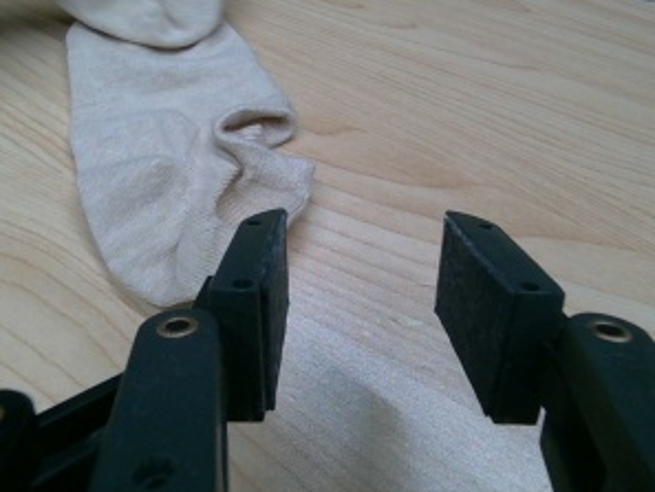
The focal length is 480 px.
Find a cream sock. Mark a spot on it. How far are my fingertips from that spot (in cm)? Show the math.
Where the fingertips would meet: pixel (363, 261), depth ≈ 11.2 cm
Cream sock: pixel (181, 111), depth ≈ 19.0 cm
Forward = object depth - fingertip depth = 19.0 - 11.2 = 7.8 cm
Right of the fingertips ≈ -6.6 cm
Down from the fingertips ≈ -5.5 cm
Distance = √(forward² + right² + down²) = √(7.8² + (-6.6)² + (-5.5)²) = 11.6 cm
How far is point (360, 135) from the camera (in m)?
0.192
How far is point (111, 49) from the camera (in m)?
0.215
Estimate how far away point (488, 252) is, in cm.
8.3
